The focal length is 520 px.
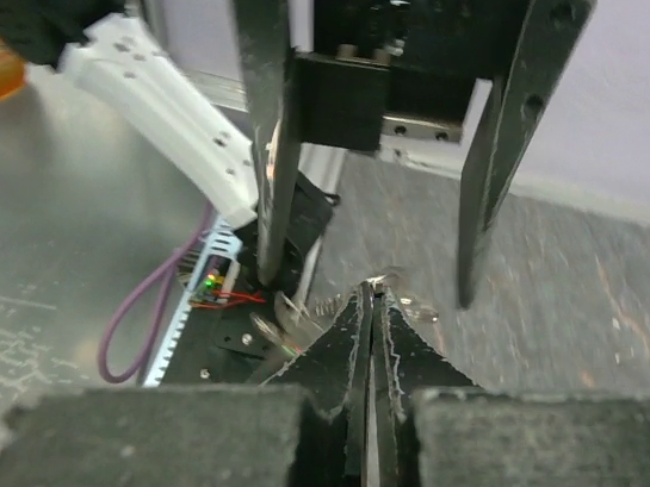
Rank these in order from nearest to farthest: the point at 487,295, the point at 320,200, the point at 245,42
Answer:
the point at 245,42
the point at 320,200
the point at 487,295

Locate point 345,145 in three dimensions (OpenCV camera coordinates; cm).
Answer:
(1.0, -4.6, 24.5)

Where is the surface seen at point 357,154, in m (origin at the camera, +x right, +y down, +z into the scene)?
(0.048, -0.128, 0.735)

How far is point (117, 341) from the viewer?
54.0 cm

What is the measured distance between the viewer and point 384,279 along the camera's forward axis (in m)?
0.615

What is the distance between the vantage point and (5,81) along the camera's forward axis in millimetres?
693

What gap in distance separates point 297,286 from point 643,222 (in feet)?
1.715

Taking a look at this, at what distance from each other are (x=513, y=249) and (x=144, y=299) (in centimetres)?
45.1

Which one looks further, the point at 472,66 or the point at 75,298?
the point at 75,298

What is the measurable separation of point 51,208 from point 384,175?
0.407 m

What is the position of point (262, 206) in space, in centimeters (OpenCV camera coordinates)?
(-2.3, -1.4, 19.8)

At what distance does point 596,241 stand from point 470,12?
60.8 cm

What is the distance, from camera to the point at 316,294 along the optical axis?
595mm

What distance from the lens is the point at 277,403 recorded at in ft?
0.112

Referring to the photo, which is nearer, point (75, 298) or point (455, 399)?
point (455, 399)

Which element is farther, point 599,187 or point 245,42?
point 599,187

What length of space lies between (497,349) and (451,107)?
0.416 m

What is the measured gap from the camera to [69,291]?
566 millimetres

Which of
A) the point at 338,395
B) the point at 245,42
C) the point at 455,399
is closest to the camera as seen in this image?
the point at 455,399

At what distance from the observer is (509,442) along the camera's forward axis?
0.101 ft

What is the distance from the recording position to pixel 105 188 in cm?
64.6

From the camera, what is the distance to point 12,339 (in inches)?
20.94

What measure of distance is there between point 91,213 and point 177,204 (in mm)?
94
